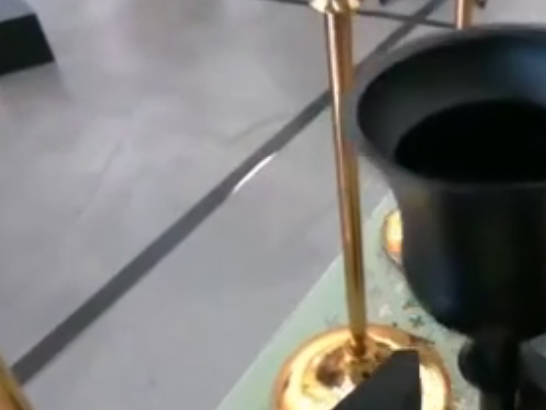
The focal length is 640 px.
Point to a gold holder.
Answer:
(345, 161)

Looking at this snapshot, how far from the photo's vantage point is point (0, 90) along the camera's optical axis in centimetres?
290.5

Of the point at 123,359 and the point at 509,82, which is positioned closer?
the point at 509,82

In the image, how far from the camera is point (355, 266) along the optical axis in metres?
0.197

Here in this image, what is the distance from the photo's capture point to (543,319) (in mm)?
75

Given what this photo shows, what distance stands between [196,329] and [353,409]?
163.1 cm

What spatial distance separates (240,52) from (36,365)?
170.0 centimetres

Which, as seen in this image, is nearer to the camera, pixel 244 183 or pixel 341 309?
pixel 341 309

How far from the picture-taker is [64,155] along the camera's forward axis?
2437 mm

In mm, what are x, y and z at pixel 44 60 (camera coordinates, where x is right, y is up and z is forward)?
(-947, 607, 3066)

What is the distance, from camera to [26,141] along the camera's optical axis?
8.358 feet

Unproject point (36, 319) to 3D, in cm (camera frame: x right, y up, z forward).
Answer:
(-59.6, -30.2, 179.2)

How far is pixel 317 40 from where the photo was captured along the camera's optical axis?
2.942 meters

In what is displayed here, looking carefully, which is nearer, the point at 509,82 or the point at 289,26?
the point at 509,82

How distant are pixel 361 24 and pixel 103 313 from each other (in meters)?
1.854

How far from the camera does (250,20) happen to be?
319.5cm

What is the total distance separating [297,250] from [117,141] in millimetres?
930

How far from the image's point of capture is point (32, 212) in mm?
2176
